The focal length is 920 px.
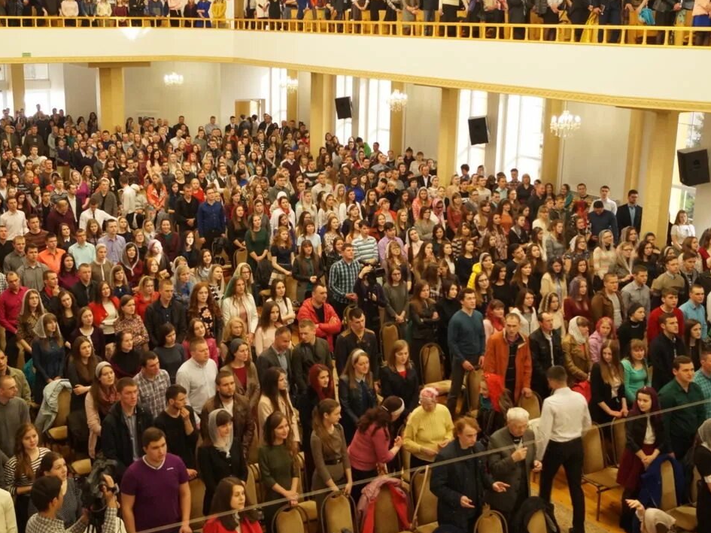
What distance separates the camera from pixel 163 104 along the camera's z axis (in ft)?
86.6

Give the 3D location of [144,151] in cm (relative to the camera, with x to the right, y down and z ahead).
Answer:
(-420, -228, 1789)

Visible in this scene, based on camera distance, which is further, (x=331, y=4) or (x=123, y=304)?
(x=331, y=4)

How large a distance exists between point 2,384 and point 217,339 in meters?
2.76

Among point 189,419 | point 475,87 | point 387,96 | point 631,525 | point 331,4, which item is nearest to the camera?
point 189,419

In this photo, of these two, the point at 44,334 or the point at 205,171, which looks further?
the point at 205,171

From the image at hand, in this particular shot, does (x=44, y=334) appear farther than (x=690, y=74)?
No

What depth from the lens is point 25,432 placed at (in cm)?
538

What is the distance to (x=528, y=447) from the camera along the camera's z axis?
6768mm

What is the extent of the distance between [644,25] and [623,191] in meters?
5.19

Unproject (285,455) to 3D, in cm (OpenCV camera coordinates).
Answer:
(-47, 125, 611)

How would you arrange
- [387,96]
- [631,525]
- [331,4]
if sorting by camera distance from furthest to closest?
[387,96] > [331,4] > [631,525]

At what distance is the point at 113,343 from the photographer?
7565 mm

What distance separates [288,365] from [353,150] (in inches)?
502

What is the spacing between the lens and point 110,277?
8.90 metres

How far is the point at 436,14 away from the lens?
54.0ft

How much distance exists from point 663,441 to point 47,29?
1706 cm

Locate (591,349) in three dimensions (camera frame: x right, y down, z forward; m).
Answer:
(2.11, 0.74, 8.38)

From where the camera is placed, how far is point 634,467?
7.31m

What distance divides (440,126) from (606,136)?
3133 millimetres

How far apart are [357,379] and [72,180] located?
8.18 metres

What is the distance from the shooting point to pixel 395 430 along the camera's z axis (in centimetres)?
741

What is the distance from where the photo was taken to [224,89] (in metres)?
26.8
